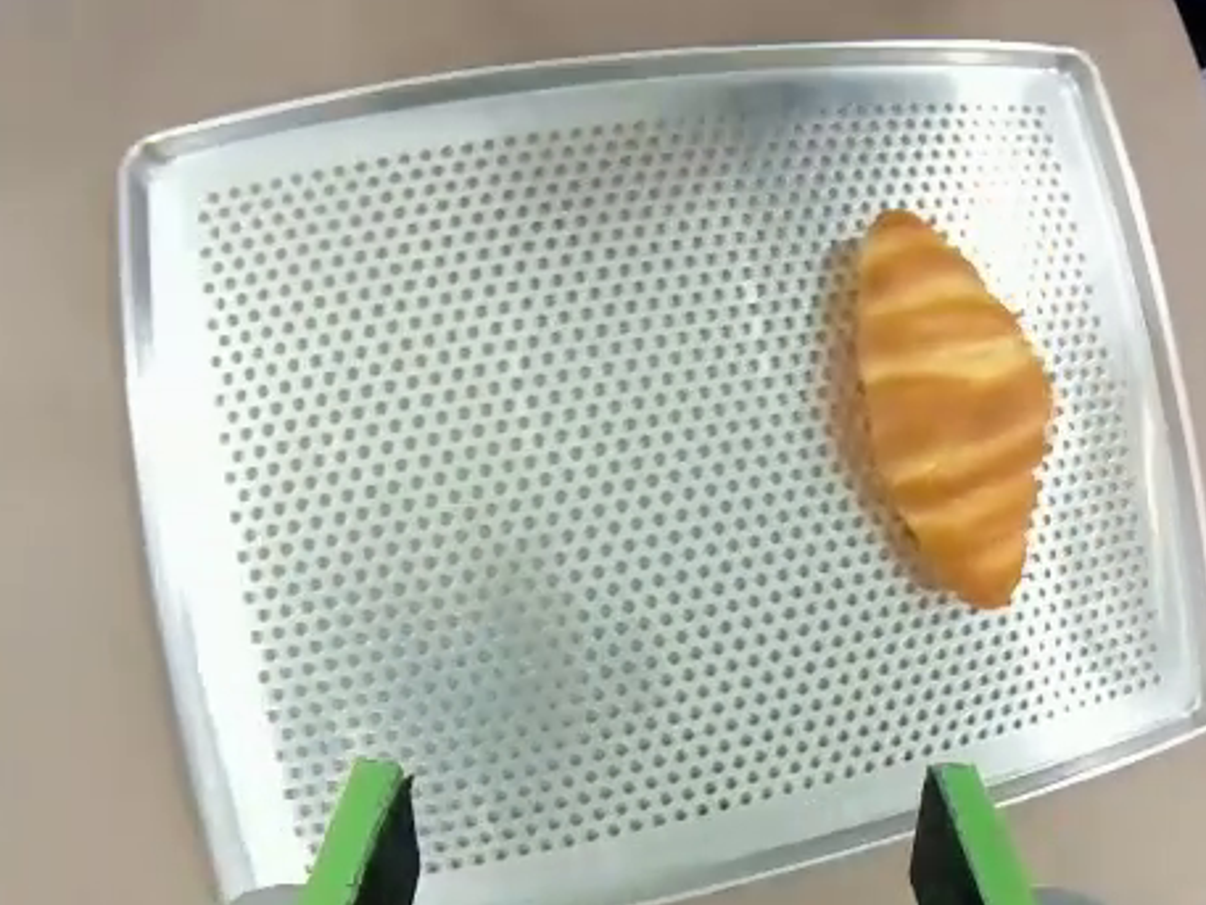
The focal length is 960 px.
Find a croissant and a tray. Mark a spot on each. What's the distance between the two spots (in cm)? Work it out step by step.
Croissant: pixel (951, 397), depth ≈ 30.5 cm
Tray: pixel (610, 481), depth ≈ 33.1 cm
Difference across the image ≈ 11.7 cm
Depth difference = 33.1 - 30.5 = 2.6 cm
Distance = √(difference across the image² + depth difference²) = √(11.7² + 2.6²) = 12.0 cm
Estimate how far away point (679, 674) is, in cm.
33.2
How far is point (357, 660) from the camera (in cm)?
31.4
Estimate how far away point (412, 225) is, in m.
0.33
